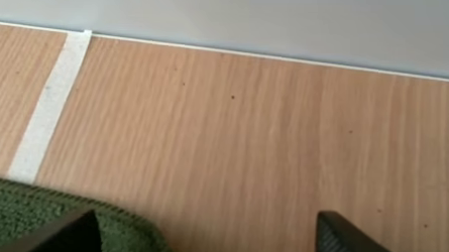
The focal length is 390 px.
Quick question, how long is the white tape strip at x=47, y=109?
66 mm.

